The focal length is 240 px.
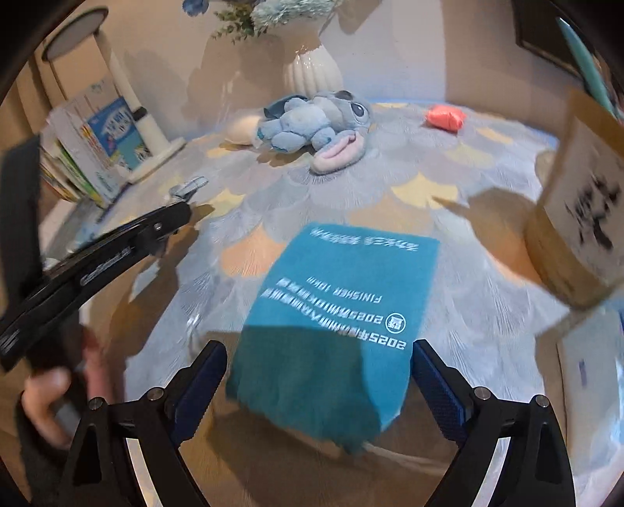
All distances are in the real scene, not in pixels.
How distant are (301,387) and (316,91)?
349 millimetres

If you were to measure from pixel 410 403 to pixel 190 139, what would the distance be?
0.62 metres

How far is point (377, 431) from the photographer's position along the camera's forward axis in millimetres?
92

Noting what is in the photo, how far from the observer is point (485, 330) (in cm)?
10.4

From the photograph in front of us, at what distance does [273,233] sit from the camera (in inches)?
6.93

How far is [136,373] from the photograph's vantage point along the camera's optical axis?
0.13 meters

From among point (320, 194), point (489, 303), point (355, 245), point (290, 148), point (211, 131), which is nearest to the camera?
point (489, 303)

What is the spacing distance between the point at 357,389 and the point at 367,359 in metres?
0.01

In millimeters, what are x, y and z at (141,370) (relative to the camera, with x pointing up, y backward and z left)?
(-70, -133, 127)

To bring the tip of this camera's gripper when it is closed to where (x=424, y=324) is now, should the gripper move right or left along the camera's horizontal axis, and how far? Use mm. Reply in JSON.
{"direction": "right", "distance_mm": 57}

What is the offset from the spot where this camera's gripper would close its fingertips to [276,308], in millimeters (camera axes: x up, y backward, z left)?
(18, -4, 22)

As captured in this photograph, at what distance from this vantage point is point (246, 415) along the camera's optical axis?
108 millimetres

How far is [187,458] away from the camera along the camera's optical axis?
9.5cm

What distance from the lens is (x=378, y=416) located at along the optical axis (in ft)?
0.31

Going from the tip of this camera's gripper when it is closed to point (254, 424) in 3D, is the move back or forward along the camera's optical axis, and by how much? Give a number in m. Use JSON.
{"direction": "back", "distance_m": 0.024}

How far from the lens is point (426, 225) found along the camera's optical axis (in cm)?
15.1

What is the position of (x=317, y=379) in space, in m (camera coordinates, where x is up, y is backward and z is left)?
(-0.050, -0.109, -0.002)

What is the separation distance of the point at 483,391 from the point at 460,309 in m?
0.06

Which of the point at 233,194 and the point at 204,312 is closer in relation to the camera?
the point at 204,312

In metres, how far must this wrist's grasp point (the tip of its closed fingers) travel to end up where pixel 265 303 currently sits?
0.04

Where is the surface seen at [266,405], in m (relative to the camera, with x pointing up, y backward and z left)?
(-0.066, -0.108, 0.024)

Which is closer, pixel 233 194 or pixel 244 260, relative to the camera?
pixel 244 260

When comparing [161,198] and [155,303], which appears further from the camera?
[161,198]

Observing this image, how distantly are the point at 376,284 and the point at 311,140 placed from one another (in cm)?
16.9

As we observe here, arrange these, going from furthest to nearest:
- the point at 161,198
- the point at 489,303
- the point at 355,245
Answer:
the point at 161,198, the point at 355,245, the point at 489,303

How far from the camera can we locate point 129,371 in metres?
0.14

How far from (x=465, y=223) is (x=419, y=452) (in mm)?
147
